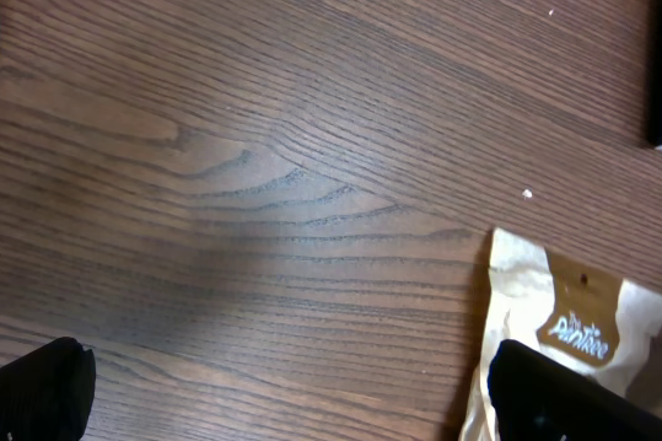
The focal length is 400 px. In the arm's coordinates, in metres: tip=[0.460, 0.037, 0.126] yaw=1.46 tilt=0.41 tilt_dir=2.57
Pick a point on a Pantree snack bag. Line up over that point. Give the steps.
Pantree snack bag: at (569, 310)
Where the gripper would land: (231, 260)
Gap right in the picture ≈ 0.230 m
Gap up in the picture ≈ -0.040 m
Picture right, in the arm's axes = (cos(yaw), sin(yaw)) = (cos(1.46), sin(1.46)) = (0.111, 0.994)
Picture up, in the arm's axes = (-sin(yaw), cos(yaw)) = (-0.994, 0.111)
Move = gap right × picture right + gap up × picture up = 0.230 × (0.111, 0.994) + (-0.040) × (-0.994, 0.111) = (0.065, 0.224) m
Target = tip + move = (0.460, 0.037) + (0.065, 0.224) = (0.525, 0.261) m
Distance to move = √(0.065² + 0.224²) = 0.233 m
Lined up before the move (within 0.02 m)? 0.233 ≥ 0.02, so no
